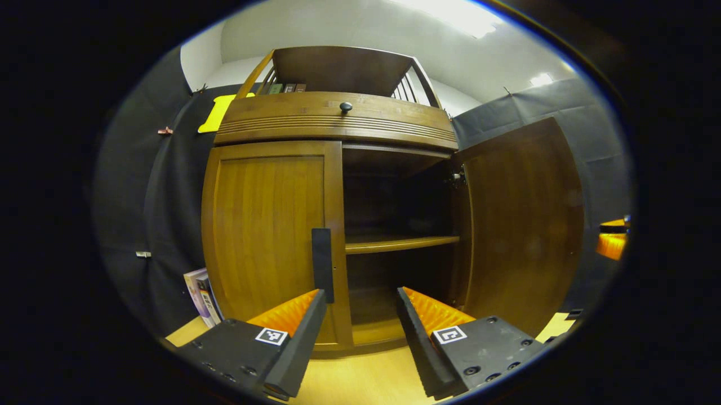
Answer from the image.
The surface at x=374, y=285 is at a depth of 27 in.
The distance from the camera to the surface at x=498, y=117 comes out to 31 in.
Of the surface at x=493, y=235 and the surface at x=365, y=193, the one in front from the camera's view is the surface at x=493, y=235.
The surface at x=365, y=193 lies at a distance from the surface at x=374, y=285 of about 17 in.
